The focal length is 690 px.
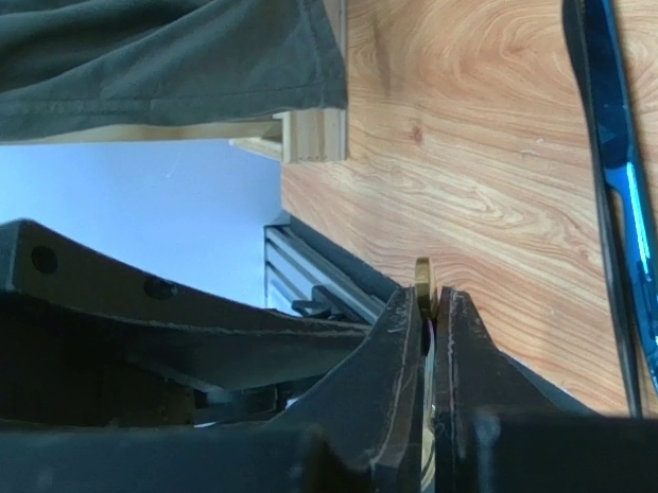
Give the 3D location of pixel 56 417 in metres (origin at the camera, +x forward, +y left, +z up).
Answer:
(0.189, 0.069, -0.044)

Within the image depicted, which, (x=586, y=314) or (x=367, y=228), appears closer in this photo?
(x=586, y=314)

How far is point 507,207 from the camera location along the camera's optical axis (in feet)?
1.229

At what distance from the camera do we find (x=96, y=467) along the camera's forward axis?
0.036 metres

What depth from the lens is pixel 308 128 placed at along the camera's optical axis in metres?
0.588

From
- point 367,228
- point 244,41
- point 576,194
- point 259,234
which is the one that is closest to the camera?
point 576,194

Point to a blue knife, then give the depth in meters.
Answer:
[626,196], 0.277 meters

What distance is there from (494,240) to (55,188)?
0.570 metres

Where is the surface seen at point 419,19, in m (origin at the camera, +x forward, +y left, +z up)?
(0.456, -0.063, 0.154)

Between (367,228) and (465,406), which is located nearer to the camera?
(465,406)

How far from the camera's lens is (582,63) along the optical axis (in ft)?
0.988

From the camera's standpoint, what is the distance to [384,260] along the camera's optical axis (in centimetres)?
54.8

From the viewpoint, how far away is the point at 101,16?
496mm

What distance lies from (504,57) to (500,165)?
0.197 feet

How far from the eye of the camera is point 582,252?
1.042 feet

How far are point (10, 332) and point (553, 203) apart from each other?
249 mm

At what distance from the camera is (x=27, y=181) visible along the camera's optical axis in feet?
2.593

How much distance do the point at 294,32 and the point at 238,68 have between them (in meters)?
0.055
